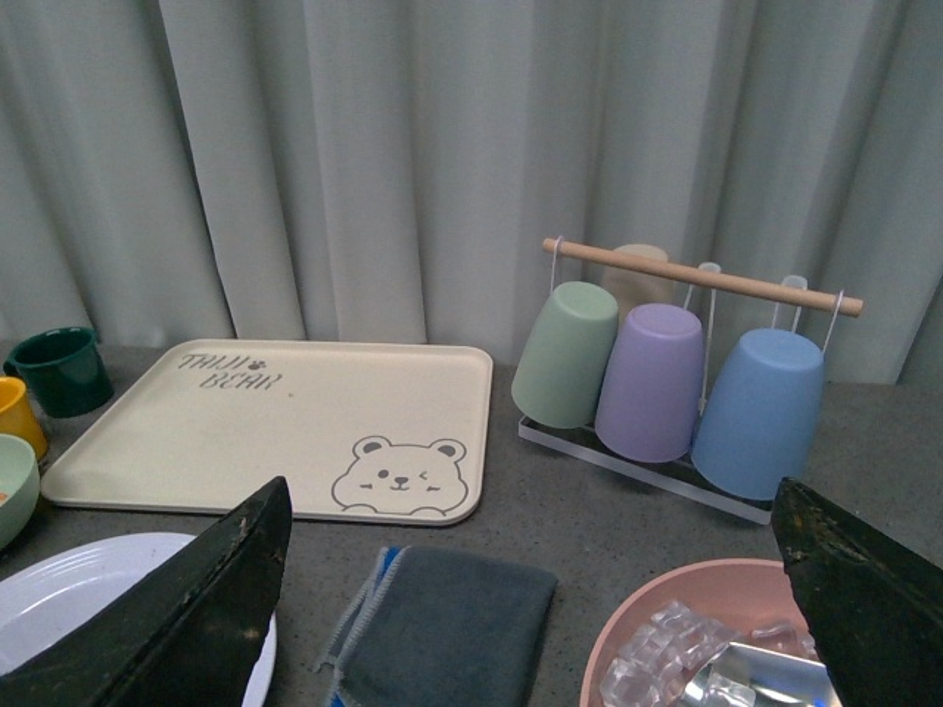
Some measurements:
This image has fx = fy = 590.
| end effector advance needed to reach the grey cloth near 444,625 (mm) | 162 |
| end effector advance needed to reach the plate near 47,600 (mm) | 187 |
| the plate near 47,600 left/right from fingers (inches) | 11.9 to the left |
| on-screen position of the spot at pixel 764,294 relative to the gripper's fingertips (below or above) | above |
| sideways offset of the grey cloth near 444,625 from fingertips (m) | 0.026 to the left |
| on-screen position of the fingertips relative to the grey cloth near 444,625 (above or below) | above |
